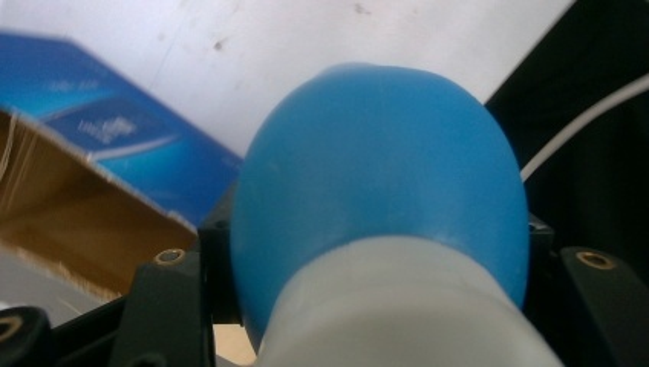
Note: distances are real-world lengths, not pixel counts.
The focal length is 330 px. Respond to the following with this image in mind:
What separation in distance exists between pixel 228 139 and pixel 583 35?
43.9 centimetres

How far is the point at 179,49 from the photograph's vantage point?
336 millimetres

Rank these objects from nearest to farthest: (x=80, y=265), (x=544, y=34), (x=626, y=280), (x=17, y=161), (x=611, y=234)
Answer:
1. (x=626, y=280)
2. (x=17, y=161)
3. (x=80, y=265)
4. (x=544, y=34)
5. (x=611, y=234)

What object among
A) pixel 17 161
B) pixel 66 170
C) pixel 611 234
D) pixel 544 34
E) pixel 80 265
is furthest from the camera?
pixel 611 234

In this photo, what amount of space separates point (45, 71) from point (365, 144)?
0.301 meters

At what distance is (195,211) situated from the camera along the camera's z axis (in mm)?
241

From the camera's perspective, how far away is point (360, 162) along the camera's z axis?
0.076m

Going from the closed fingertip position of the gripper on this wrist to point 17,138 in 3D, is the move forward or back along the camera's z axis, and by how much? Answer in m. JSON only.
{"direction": "forward", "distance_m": 0.104}

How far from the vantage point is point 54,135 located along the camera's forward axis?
207 mm

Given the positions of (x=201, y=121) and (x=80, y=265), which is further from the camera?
(x=201, y=121)

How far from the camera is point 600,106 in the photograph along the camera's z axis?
0.414 metres

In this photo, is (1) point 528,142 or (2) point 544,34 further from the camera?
(1) point 528,142

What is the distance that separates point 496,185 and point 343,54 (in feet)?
0.949

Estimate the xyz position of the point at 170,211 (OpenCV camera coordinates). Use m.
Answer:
(-0.104, 0.019, 0.224)

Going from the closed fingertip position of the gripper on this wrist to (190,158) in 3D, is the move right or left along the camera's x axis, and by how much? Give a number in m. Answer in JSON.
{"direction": "left", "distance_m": 0.131}

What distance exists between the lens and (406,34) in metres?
0.328

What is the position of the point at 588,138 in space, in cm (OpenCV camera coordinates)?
(33.8, -5.8, 42.2)

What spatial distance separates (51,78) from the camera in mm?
256

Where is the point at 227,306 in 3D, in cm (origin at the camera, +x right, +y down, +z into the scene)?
(-2.6, 3.3, 9.0)

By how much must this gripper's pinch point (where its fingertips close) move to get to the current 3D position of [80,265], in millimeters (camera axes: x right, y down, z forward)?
(-198, 55, 140)

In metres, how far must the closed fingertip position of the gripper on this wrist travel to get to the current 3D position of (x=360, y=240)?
0.043

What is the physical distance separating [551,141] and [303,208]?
0.481 metres

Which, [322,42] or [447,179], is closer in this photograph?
[447,179]

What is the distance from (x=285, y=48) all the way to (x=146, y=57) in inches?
5.68

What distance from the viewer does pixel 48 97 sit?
234 mm

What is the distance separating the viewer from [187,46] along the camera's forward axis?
33.5cm
